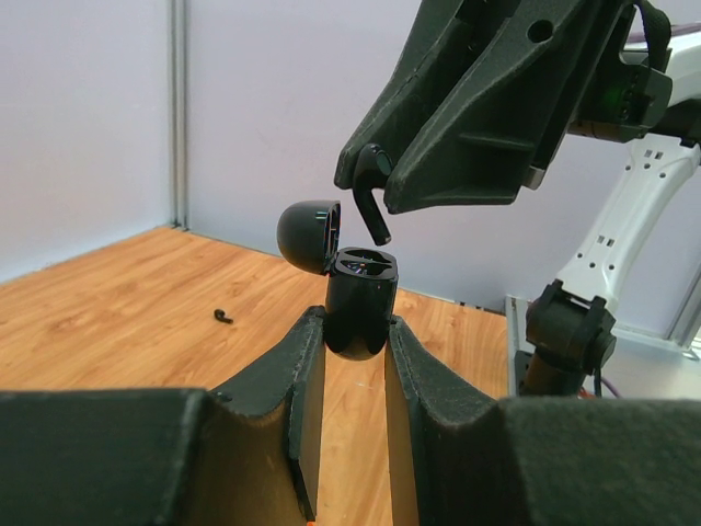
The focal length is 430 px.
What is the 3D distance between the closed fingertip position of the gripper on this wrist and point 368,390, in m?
0.381

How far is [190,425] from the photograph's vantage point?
37mm

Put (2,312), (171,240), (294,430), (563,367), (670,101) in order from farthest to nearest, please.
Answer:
(171,240)
(2,312)
(563,367)
(670,101)
(294,430)

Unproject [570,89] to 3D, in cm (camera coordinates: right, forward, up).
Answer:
(8.7, 17.2, 7.2)

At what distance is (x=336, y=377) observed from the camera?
0.522 m

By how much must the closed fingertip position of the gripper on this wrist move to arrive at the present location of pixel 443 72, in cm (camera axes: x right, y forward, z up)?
(3.3, 0.9, 9.1)

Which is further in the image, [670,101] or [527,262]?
[527,262]

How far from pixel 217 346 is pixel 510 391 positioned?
0.377 meters

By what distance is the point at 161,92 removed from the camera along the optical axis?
0.840 m

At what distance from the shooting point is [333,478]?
387 mm

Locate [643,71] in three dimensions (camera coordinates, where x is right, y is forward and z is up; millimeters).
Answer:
(169, 249, 115)

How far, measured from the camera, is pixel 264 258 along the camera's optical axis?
32.29 inches

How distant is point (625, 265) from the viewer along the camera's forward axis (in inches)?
17.78

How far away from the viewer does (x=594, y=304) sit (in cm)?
45.0

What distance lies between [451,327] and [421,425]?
640mm

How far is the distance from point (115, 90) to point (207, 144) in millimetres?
202

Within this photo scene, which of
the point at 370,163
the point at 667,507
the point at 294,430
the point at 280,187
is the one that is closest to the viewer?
the point at 667,507

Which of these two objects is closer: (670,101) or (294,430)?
(294,430)

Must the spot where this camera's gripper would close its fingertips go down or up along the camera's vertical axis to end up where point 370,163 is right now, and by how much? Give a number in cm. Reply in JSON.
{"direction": "up", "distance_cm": 5.0}

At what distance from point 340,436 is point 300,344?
0.361 meters

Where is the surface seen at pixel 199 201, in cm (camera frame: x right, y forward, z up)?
(-35.3, 95.8, 14.8)

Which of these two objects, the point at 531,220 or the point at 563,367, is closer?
the point at 563,367

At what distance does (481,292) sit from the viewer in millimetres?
841

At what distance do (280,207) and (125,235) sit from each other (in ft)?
1.024

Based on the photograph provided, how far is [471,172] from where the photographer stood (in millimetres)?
161

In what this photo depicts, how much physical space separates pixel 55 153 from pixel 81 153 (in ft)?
0.150

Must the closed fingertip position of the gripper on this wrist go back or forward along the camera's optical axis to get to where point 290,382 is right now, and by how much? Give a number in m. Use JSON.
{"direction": "back", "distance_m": 0.065}
